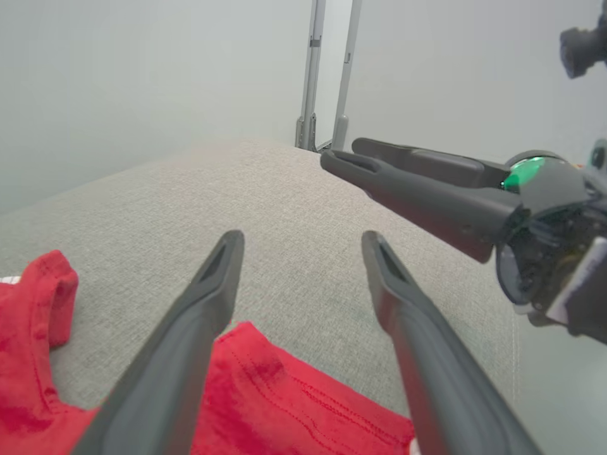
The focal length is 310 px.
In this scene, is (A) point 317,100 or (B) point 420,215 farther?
(A) point 317,100

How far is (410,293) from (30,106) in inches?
26.51

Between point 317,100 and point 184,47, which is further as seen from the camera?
point 317,100

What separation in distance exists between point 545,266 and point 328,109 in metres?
1.214

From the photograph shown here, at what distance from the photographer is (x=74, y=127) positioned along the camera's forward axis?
0.569 meters

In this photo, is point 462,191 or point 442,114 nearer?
point 462,191

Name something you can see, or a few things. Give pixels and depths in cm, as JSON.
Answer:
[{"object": "garment", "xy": [286, 404], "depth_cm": 16.5}]

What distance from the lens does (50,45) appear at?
489mm

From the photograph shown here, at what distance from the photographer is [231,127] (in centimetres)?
90.7

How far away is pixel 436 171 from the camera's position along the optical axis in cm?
16.5

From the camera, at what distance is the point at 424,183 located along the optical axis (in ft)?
0.392

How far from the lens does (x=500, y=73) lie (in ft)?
2.797

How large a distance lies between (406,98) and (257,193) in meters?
0.870

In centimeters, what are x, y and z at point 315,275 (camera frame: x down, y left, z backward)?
(4.1, -1.0, -26.0)

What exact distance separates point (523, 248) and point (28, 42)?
689 mm

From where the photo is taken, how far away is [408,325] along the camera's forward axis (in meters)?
0.070

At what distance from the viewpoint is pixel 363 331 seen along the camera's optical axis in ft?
0.725

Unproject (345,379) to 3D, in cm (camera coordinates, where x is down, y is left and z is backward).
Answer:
(9.3, -2.6, -19.1)
